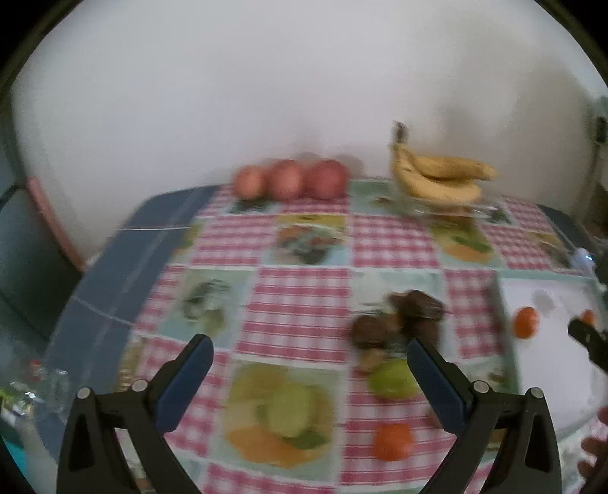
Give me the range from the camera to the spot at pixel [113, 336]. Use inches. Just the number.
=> 9.8
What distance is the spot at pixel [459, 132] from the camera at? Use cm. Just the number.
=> 34.1
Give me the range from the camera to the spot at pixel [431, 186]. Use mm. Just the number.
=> 294
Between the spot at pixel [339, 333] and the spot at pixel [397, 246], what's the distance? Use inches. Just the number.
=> 6.0
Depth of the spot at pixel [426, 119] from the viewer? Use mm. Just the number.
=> 345
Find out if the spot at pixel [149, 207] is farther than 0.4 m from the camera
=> Yes.
